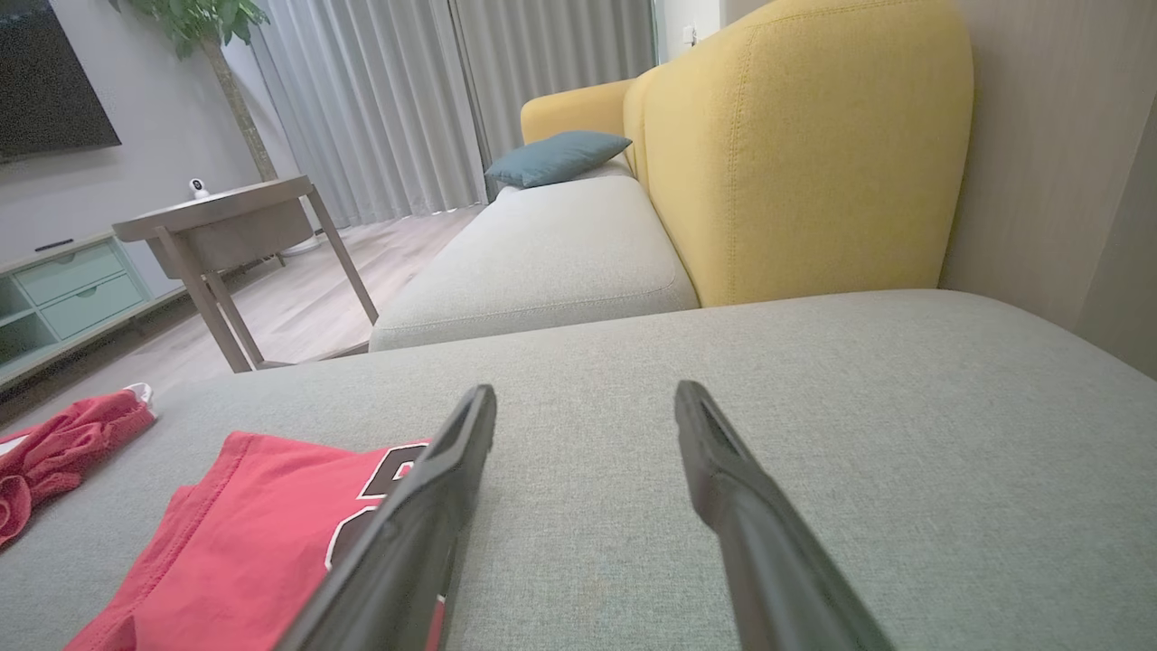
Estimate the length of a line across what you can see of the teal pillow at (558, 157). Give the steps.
Physical size ≈ 53.4 cm
Endpoints: (496, 180), (620, 136)
Size in the image = √((620 − 496)² + (180 − 136)²) = 132 px
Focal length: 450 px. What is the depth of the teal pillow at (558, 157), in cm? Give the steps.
Distance = focal length × physical size / size in the image = 450 × 53.4 / 132 = 182.0 cm
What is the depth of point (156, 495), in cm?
36.6
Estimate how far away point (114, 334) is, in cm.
219.1
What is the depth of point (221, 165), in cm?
293.0
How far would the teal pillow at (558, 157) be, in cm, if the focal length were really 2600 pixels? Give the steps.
Distance = focal length × physical size / size in the image = 2600 × 53.4 / 132 = 1051.8 cm
